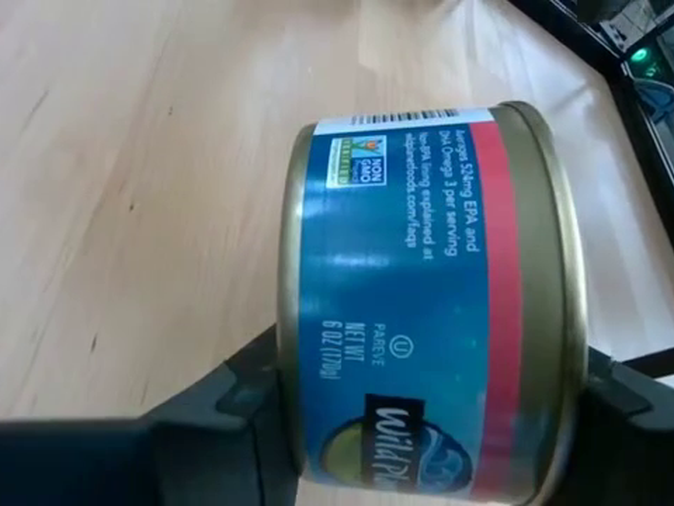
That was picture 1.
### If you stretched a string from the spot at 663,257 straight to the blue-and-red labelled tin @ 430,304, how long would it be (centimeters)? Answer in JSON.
{"answer_cm": 40.3}

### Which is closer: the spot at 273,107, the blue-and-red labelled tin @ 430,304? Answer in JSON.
{"answer": "blue-and-red labelled tin @ 430,304"}

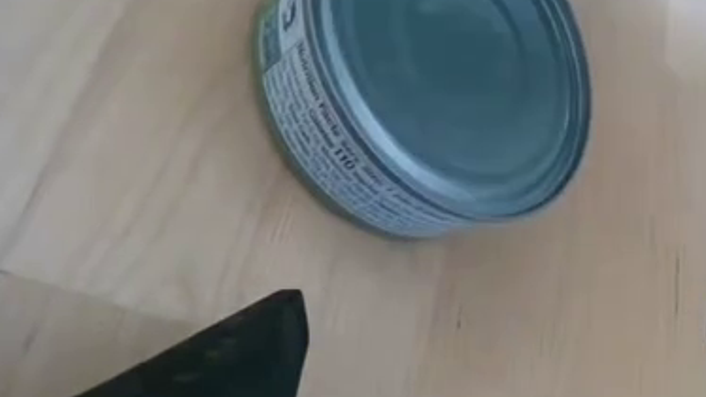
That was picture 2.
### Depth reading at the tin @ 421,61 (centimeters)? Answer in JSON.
{"answer_cm": 13.7}

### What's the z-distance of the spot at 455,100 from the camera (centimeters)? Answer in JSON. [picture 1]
{"answer_cm": 30.8}

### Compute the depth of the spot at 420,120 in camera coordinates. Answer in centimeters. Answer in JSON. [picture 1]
{"answer_cm": 9.2}

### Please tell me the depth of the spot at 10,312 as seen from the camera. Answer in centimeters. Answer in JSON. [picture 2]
{"answer_cm": 11.6}

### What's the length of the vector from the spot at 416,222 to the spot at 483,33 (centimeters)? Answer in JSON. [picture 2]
{"answer_cm": 5.0}

